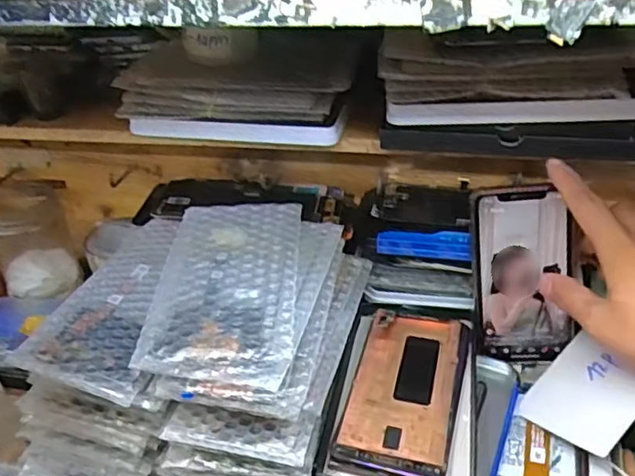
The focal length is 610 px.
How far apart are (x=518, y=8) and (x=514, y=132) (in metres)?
0.231

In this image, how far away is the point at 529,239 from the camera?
47.1 centimetres

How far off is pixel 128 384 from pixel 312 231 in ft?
0.569

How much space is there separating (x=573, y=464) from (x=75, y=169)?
52.2 centimetres

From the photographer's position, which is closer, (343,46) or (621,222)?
(621,222)

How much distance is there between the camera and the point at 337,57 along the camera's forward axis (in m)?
0.469

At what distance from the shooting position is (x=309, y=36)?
0.467 m

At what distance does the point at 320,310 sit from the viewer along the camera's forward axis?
41.1 cm

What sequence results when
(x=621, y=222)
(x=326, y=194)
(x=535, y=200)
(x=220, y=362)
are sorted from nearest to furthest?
(x=220, y=362), (x=621, y=222), (x=535, y=200), (x=326, y=194)

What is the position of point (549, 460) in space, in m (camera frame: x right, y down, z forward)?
(0.164, 0.157, 0.433)

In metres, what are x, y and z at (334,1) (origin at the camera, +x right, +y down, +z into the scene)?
(0.007, -0.091, 0.234)

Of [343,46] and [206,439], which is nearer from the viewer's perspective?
[206,439]

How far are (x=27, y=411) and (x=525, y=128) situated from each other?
0.405 meters

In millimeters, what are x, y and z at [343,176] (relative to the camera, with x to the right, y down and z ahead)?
(24, -57, 571)

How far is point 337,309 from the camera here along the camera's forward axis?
448 millimetres

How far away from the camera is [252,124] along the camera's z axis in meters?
0.494

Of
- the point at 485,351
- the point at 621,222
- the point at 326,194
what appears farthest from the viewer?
the point at 326,194

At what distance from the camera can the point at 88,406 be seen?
0.409m

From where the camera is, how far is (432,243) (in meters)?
0.576

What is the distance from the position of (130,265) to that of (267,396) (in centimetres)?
16.9

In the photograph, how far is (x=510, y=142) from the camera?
44.9 centimetres

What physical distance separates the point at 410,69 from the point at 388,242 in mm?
183

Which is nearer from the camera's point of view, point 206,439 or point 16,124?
point 206,439
